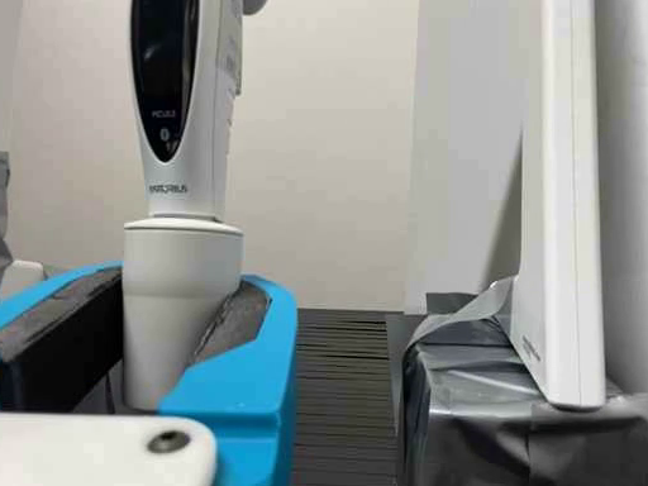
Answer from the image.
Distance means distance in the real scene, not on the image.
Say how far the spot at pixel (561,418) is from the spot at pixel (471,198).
around 225 mm
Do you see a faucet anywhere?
no
